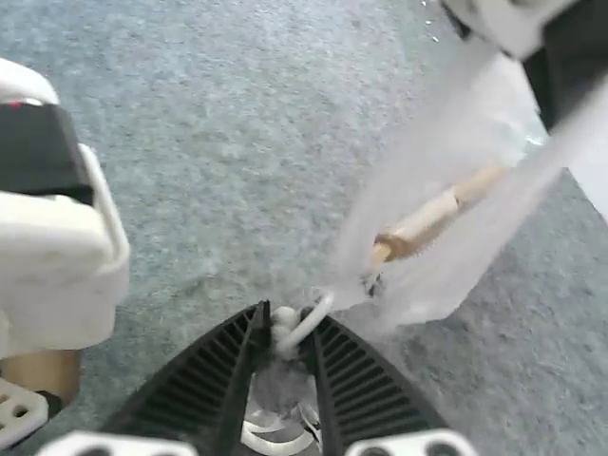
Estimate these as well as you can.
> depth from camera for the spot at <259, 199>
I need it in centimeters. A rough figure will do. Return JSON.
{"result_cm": 29}
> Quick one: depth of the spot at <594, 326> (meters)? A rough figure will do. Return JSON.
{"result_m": 0.36}
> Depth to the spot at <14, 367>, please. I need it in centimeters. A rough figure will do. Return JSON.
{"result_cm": 18}
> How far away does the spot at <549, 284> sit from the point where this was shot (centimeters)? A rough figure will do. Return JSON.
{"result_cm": 37}
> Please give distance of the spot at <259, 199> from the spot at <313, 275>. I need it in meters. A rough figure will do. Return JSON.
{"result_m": 0.06}
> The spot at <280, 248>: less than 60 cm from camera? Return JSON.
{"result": true}
